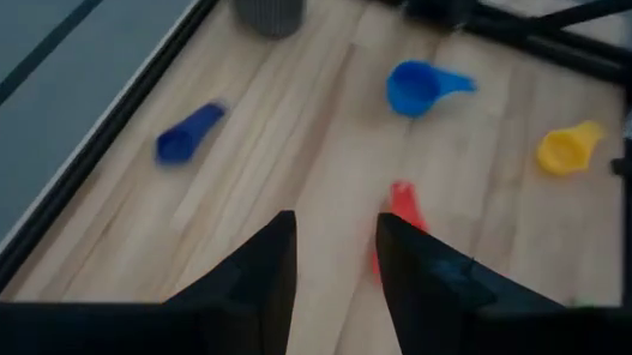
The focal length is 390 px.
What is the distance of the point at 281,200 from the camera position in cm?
53.1

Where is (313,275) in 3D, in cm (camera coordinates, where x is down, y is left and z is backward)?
(12.3, 0.3, -49.4)

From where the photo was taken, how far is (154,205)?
51.0 centimetres

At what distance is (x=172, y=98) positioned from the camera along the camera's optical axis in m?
0.582

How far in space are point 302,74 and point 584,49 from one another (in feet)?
1.684

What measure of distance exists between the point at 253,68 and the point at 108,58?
1.342 metres

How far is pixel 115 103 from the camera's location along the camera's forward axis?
55.6 centimetres

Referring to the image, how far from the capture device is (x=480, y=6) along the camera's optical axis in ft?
2.304

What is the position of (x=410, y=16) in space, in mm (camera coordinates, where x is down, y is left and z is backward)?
(-298, -174, -709)

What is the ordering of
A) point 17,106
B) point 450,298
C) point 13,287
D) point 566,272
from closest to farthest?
point 450,298
point 13,287
point 566,272
point 17,106

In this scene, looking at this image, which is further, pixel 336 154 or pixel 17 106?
pixel 17 106

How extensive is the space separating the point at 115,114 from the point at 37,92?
1.328 metres

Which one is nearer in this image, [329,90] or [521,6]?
[329,90]

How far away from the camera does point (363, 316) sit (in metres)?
0.479

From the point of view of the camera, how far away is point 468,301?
62 mm

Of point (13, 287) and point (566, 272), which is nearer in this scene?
point (13, 287)

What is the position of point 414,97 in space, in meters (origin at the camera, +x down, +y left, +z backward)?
(-0.123, -0.151, -0.596)

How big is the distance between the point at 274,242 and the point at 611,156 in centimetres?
71.9

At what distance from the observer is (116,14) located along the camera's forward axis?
1.749m

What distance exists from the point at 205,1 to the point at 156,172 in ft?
1.057

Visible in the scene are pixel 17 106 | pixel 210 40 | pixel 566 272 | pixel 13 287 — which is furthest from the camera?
pixel 17 106

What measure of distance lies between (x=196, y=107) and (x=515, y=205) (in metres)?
0.491

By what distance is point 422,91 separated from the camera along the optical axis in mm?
594
